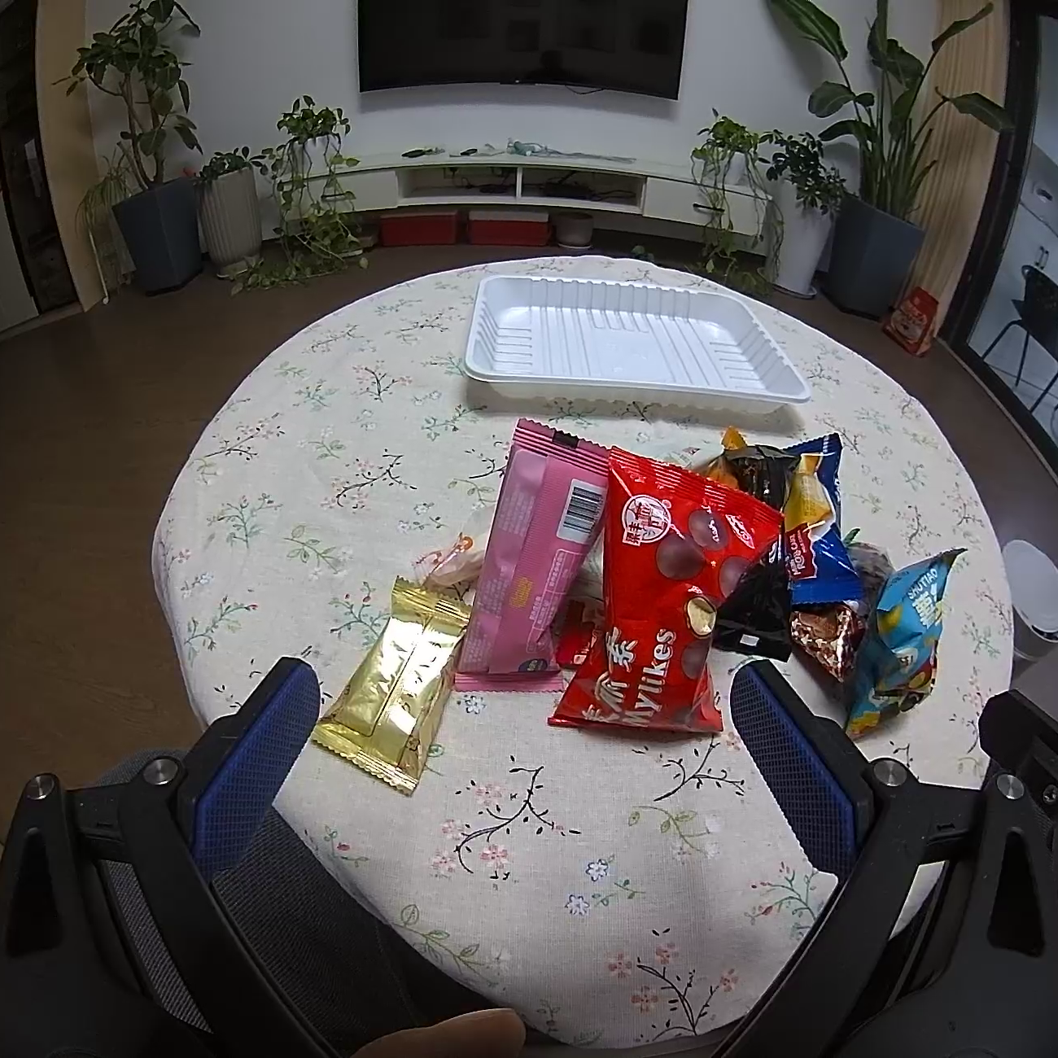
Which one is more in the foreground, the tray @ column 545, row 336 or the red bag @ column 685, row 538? the red bag
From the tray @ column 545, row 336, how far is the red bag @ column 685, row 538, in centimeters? about 31.4 cm
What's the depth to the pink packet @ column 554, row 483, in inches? about 7.5 in
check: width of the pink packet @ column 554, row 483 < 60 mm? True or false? true
